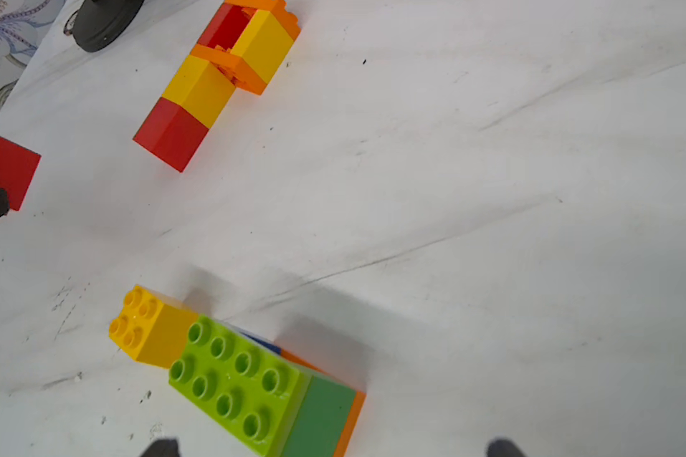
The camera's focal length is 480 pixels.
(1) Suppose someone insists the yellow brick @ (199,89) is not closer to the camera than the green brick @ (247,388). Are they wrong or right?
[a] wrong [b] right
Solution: b
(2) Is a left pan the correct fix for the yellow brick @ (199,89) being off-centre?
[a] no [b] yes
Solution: b
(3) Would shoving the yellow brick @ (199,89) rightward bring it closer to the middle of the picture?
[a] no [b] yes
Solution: b
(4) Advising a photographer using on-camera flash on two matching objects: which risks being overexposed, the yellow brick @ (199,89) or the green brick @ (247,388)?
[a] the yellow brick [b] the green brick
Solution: b
